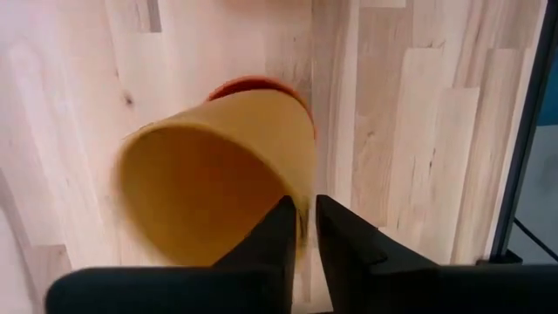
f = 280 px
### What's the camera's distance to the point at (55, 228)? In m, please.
roughly 0.292m

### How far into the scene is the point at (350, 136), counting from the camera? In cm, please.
roughly 29.1cm

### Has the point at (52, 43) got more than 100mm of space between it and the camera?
yep

